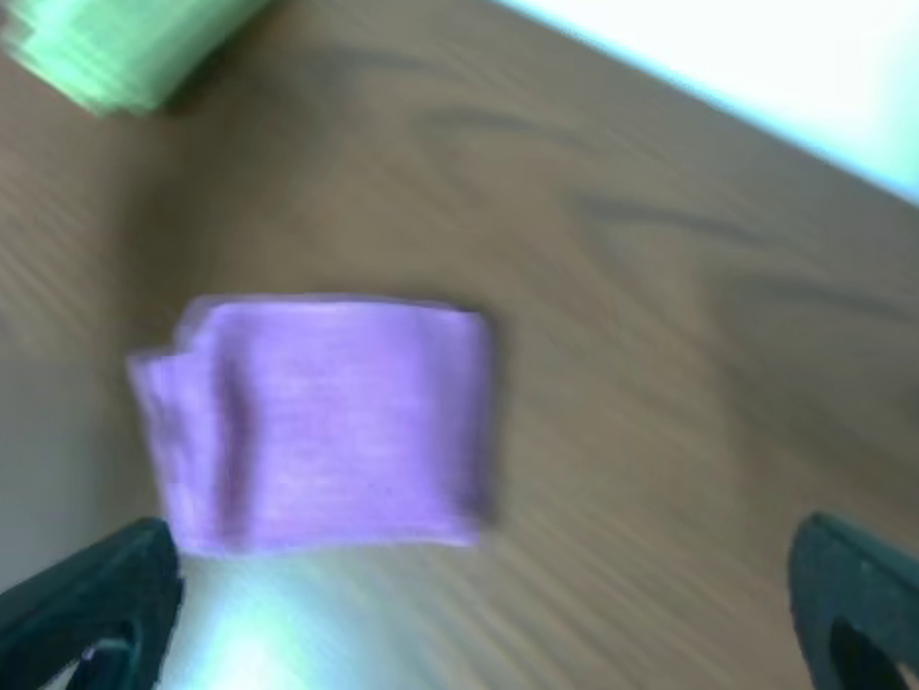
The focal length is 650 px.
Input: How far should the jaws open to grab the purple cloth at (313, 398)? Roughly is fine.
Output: Something like 12 cm.
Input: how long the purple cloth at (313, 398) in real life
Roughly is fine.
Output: Probably 19 cm.
